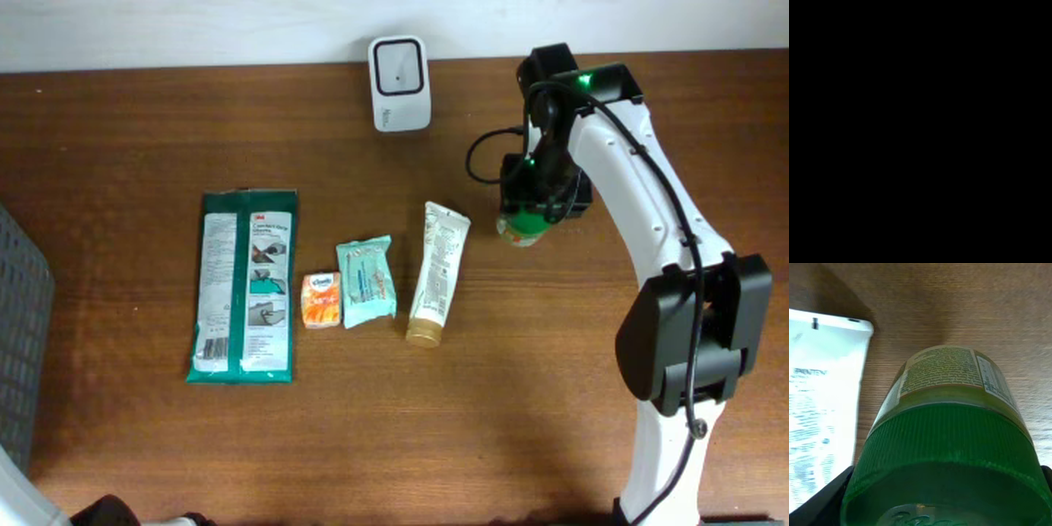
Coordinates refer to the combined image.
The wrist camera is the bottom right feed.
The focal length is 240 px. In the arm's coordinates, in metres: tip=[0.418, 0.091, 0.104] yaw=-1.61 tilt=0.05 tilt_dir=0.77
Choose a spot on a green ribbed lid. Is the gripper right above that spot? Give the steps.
Green ribbed lid: at (947, 431)
Where the gripper would land: (950, 381)
Error right in the picture ≈ 0.002 m
Error up in the picture ≈ 0.033 m, after correcting for the viewing angle (in raw pixels, the point is below the landing spot)
Picture right, in the arm's axes = (cos(yaw), sin(yaw)) = (cos(-1.61), sin(-1.61)) = (-0.039, -0.999)
Picture up, in the arm's axes = (-sin(yaw), cos(yaw)) = (0.999, -0.039)
Move = error right × picture right + error up × picture up = 0.002 × (-0.039, -0.999) + 0.033 × (0.999, -0.039) = (0.033, -0.003) m
New position = tip + move = (0.418, 0.091) + (0.033, -0.003) = (0.451, 0.088) m
Distance to move = √(0.033² + (-0.003)²) = 0.033 m
Lined up (within 0.02 m)? 0.033 ≥ 0.02, so no
